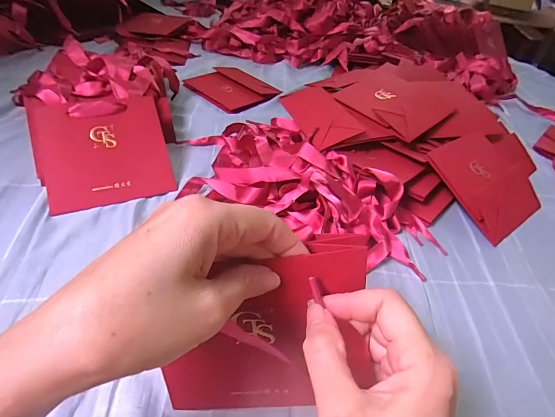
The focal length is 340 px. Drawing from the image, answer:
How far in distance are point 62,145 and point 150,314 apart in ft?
1.23

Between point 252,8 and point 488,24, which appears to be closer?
point 488,24

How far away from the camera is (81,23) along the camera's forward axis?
71.4 centimetres

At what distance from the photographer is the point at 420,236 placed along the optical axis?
408mm

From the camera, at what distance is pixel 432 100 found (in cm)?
51.4

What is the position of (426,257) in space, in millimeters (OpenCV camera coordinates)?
(171, 56, 390)

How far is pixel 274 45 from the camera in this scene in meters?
0.77

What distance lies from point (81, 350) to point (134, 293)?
0.02m

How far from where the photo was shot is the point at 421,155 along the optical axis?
443 mm

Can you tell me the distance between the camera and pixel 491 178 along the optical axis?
45.7cm

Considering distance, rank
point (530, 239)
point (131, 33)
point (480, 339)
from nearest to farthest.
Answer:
point (480, 339), point (530, 239), point (131, 33)

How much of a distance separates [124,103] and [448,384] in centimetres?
45.0

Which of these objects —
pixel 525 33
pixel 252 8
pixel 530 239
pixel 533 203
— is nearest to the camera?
pixel 530 239

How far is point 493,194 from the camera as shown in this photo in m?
0.44

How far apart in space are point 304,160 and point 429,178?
17.3 centimetres

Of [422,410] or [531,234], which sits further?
[531,234]

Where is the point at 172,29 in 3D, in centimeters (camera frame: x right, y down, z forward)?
(-23.9, -40.8, 77.5)

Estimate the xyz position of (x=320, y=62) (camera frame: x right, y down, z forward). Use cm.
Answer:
(9.5, -32.1, 75.0)

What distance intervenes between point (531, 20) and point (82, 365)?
290.1 cm

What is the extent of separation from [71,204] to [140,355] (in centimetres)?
33.5

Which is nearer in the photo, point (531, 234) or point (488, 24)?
point (531, 234)

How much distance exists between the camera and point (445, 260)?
1.282 feet

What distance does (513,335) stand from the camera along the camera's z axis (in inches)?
13.02
